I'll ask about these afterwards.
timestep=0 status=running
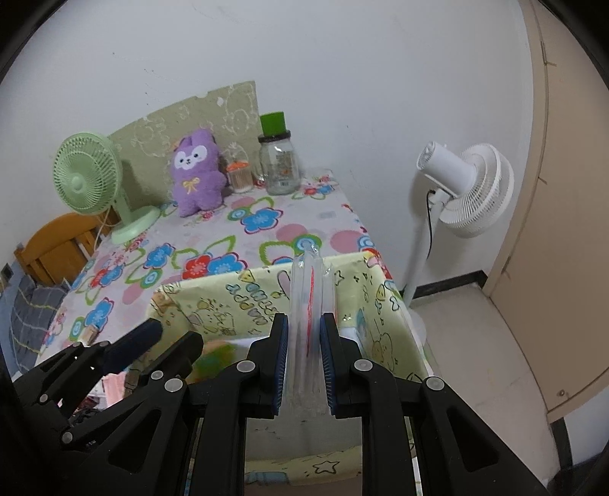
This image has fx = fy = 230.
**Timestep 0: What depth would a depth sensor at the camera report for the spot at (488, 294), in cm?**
I'd say 100 cm.

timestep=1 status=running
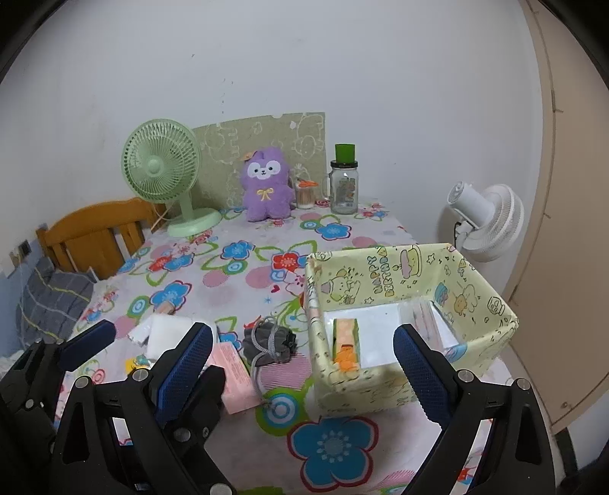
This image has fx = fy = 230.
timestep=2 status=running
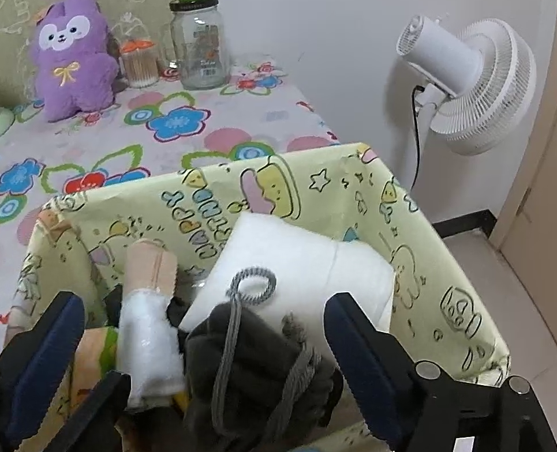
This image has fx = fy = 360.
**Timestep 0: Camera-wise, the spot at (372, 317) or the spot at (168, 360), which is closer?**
The spot at (168, 360).

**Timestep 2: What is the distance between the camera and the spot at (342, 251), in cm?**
Looks like 17 cm.

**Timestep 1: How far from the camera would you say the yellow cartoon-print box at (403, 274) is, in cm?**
Around 28 cm.

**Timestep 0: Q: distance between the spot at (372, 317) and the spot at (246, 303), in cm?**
roughly 11 cm

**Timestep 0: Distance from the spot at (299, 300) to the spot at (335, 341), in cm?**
Approximately 5 cm.

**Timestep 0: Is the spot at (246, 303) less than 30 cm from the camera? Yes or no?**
Yes.

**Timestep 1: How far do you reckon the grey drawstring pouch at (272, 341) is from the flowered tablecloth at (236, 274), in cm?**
The distance is about 20 cm.

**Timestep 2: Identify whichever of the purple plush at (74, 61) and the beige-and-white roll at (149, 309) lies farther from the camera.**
My answer is the purple plush.

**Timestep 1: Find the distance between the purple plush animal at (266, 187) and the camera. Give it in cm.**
Looks like 59 cm.

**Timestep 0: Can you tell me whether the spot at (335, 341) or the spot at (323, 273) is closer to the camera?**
It looks like the spot at (335, 341) is nearer.

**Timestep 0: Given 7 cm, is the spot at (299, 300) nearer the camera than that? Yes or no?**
No.

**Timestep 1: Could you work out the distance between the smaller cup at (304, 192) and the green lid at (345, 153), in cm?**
Straight line: 16 cm.

